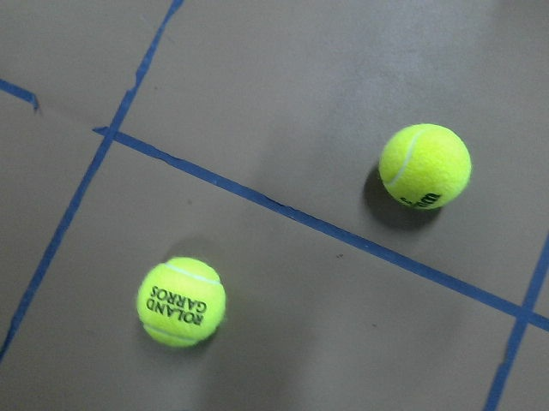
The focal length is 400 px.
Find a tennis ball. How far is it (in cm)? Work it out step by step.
Position in the image: (425, 160)
Endpoints: (393, 197), (456, 135)
Size in the image = sqrt((456 - 393)^2 + (197 - 135)^2) = 88 px
True size ≈ 6.5 cm
Depth = focal length * true size / size in the image = 400 * 6.5 / 88 = 29.5 cm
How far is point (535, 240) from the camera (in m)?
0.340
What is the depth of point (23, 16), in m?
0.402
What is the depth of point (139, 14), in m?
0.393
